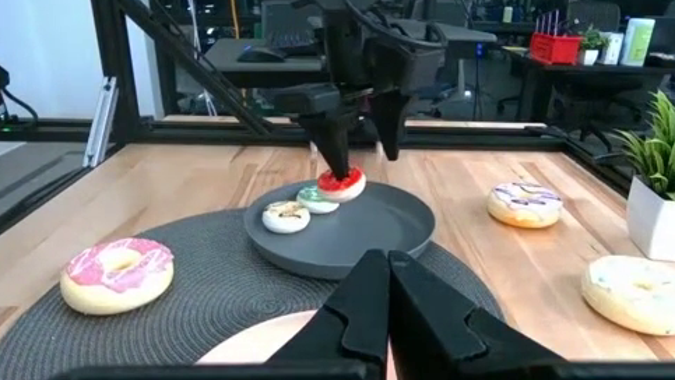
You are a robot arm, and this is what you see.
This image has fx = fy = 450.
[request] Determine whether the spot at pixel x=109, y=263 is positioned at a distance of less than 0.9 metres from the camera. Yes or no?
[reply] yes
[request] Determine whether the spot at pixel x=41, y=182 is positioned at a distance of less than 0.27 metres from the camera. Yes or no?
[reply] no
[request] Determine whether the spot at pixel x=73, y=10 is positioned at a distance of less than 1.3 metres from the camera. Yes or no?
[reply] no
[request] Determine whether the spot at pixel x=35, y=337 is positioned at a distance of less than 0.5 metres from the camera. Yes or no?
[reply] yes
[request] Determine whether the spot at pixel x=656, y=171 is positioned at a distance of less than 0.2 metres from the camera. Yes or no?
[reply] no
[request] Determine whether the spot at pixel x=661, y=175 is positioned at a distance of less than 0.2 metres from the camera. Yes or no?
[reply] no
